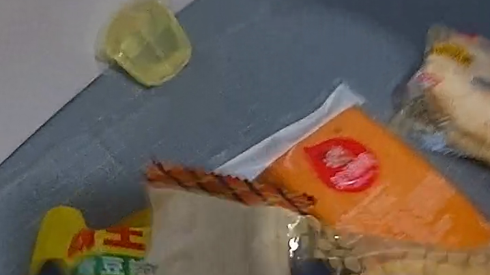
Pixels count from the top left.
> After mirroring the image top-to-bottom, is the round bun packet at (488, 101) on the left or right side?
Right.
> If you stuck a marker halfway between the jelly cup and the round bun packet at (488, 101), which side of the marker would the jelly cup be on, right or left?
Left.
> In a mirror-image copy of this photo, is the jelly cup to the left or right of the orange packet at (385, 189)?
Right.
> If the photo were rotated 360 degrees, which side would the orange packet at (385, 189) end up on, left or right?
Right.
